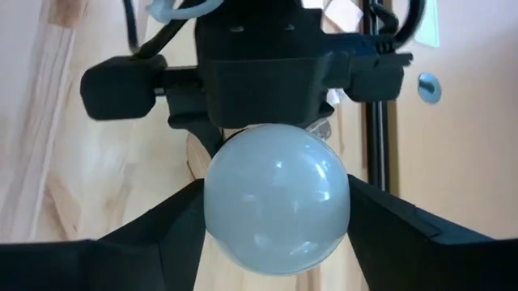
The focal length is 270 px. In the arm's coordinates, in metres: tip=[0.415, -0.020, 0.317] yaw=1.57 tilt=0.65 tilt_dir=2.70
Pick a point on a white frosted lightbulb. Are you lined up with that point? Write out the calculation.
White frosted lightbulb: pixel (276, 201)
Going straight down, the gripper lands at: (283, 190)
Error right in the image ≈ -0.009 m
Error up in the image ≈ -0.005 m
Image right, in the arm's axes = (cos(yaw), sin(yaw)) = (cos(1.57), sin(1.57)) = (0.001, 1.000)
Image up, in the arm's axes = (-sin(yaw), cos(yaw)) = (-1.000, 0.001)
Move = error right · image right + error up · image up = -0.009 · (0.001, 1.000) + (-0.005) · (-1.000, 0.001) = (0.005, -0.009) m
Target = tip + move = (0.415, -0.020) + (0.005, -0.009) = (0.420, -0.029) m
Length of the move = √(0.005² + (-0.009)²) = 0.010 m
Lined up (within 0.02 m)? 0.010 < 0.02, so yes
